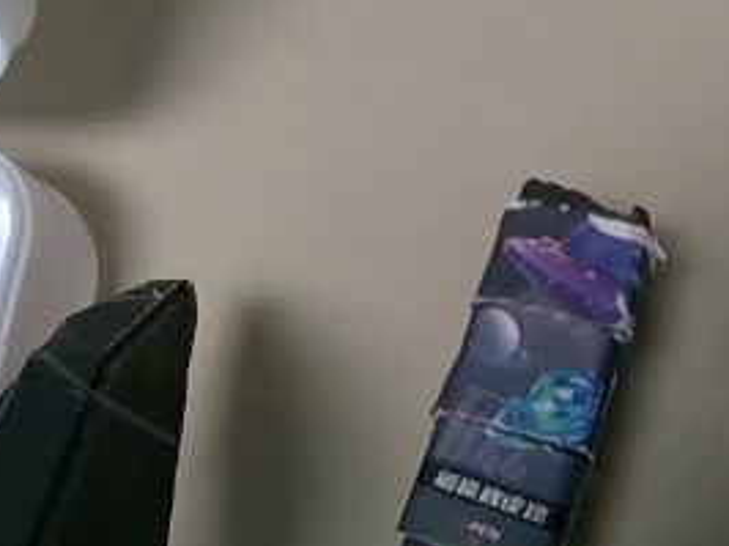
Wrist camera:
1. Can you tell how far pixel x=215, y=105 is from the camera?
~5.5 in
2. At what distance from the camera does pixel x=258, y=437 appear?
~4.9 in
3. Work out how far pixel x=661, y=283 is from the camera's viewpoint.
~4.7 in
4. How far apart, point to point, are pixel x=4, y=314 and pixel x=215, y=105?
~1.5 in
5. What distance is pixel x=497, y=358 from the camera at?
~4.2 in
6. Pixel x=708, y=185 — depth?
~4.8 in
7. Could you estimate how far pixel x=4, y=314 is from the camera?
~4.8 in
